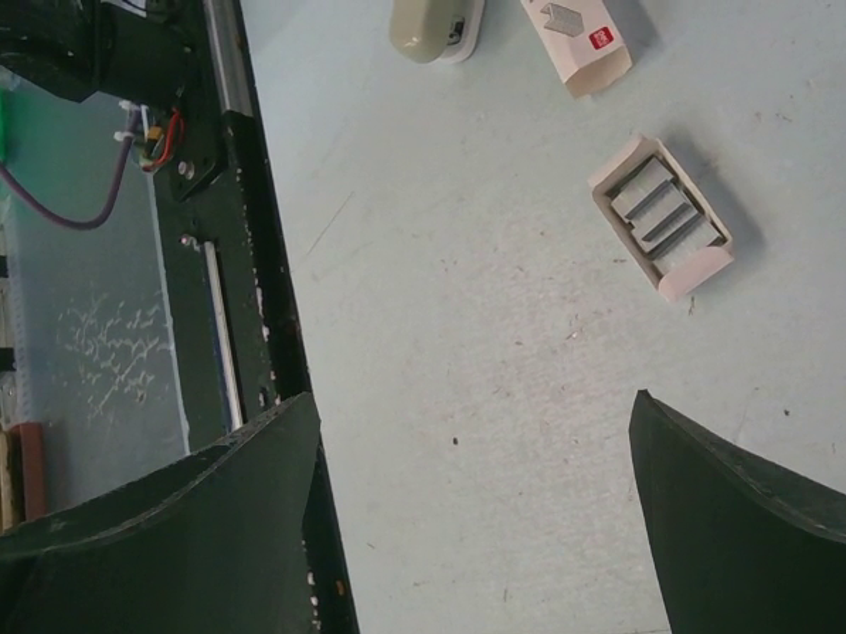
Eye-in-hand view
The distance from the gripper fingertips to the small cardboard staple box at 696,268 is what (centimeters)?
approx 12.4 cm

